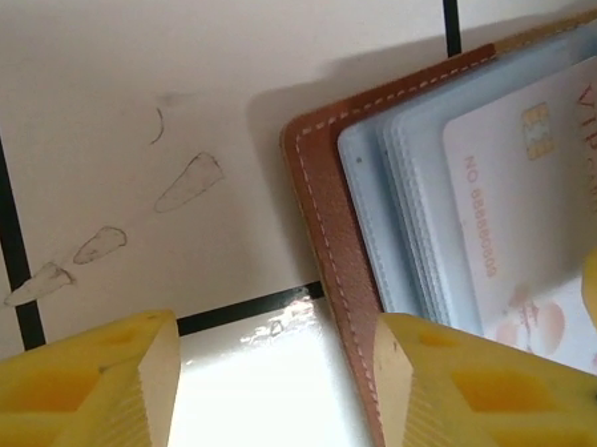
Can you see if the white tiles at pixel x=178, y=23 is left of the fingertips? yes
how far is the open card holder at pixel x=325, y=209 in front of gripper along the direction its pointing
Roughly is fine. Tell me briefly. Around 2 centimetres forward.
If I wanted my jaws lined up with the open card holder at pixel x=325, y=209, how far would I slide sideways? Roughly is fine. Tell me briefly. My estimate is 1 centimetre right.
